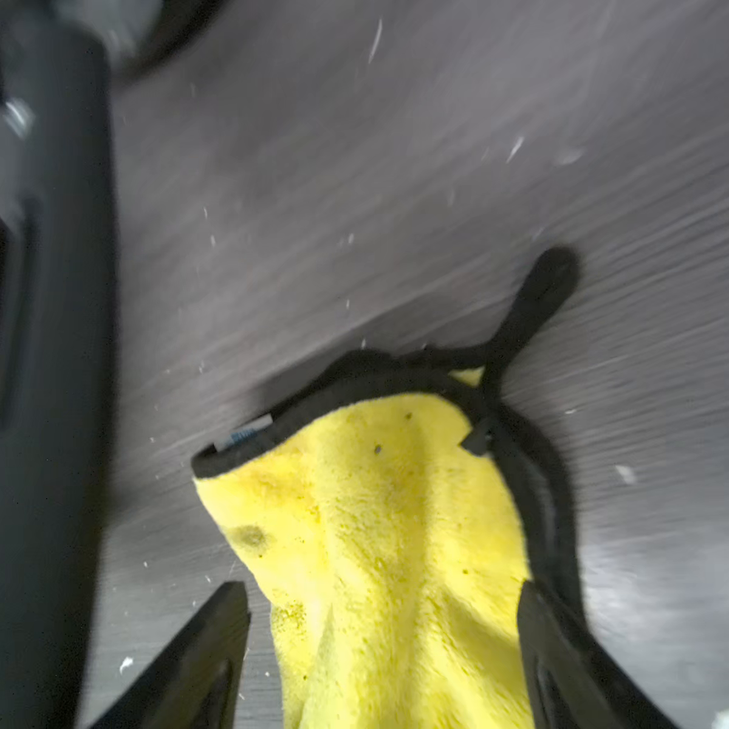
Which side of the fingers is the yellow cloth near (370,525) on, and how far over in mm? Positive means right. -13
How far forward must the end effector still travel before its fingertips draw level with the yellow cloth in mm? 41
